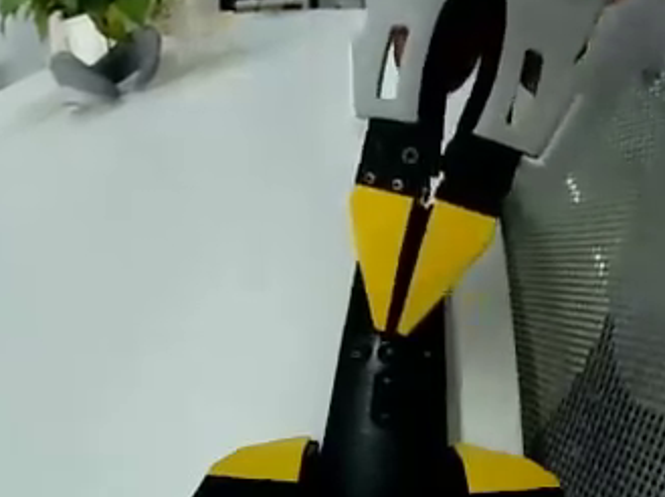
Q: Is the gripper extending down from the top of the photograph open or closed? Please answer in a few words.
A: It is nearly closed.
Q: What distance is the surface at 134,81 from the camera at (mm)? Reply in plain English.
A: I'd say 520 millimetres.
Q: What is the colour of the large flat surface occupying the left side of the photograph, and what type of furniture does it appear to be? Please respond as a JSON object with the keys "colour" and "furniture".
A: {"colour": "white", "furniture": "table"}
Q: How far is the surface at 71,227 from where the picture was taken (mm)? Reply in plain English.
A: The depth is 252 millimetres.
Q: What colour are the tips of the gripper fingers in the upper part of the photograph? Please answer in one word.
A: Yellow
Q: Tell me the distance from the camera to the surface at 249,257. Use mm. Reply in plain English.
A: 219 millimetres or so.
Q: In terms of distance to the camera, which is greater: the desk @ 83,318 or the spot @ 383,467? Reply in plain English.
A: The desk, I'd say.
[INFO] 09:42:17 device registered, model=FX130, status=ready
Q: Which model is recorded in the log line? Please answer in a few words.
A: Model FX130
